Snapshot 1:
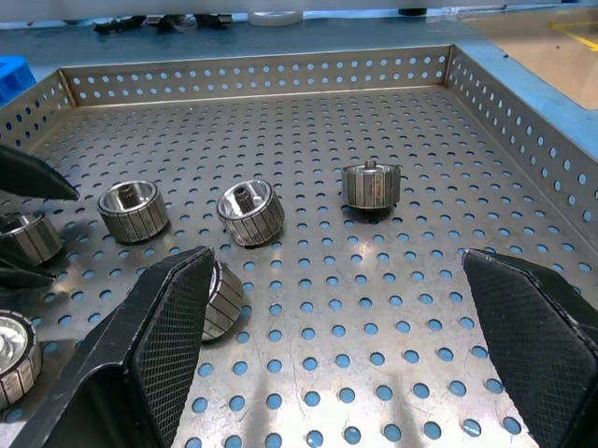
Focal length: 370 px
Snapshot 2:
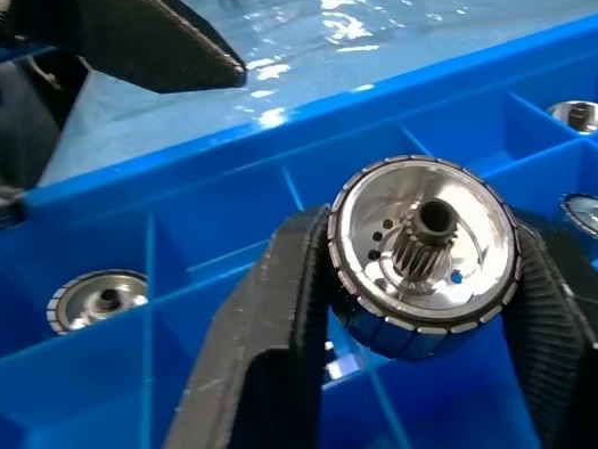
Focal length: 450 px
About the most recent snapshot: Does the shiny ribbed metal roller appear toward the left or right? right
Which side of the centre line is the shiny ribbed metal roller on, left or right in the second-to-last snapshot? left
